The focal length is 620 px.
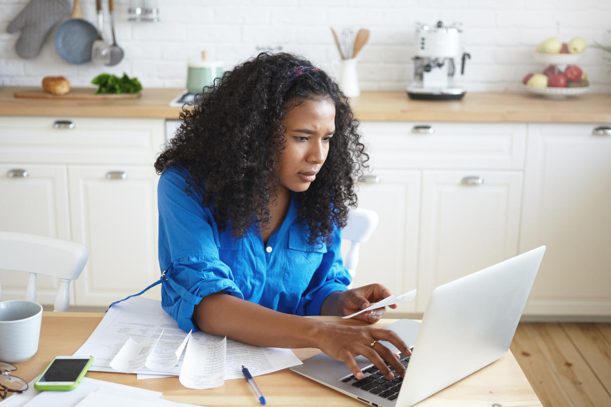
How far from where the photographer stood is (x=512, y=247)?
104 inches

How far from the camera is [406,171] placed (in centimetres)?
254

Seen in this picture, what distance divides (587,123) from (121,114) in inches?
72.8

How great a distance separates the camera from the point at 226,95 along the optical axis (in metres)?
1.30

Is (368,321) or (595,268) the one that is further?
(595,268)

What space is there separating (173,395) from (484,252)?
1.97 meters

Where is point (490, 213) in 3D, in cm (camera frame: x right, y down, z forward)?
(77, 4, 259)

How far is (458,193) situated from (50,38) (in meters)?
2.07

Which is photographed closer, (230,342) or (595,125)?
(230,342)

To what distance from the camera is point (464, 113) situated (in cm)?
245

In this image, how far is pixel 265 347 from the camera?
109cm

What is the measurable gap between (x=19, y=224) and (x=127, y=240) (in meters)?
0.45

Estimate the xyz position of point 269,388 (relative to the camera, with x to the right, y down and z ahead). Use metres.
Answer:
(-0.06, 0.28, 0.95)

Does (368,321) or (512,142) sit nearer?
(368,321)

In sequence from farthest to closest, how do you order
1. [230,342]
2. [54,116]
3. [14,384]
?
[54,116] → [230,342] → [14,384]

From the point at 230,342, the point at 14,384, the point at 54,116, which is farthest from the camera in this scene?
the point at 54,116

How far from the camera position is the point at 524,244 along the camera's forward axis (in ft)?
8.64

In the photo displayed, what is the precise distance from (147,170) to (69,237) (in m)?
0.45

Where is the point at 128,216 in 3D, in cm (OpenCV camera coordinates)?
(-73, 5, 257)

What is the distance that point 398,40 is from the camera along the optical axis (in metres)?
3.03

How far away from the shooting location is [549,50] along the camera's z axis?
2818 millimetres

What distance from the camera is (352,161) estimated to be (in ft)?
4.85

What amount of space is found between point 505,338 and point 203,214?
0.62 meters
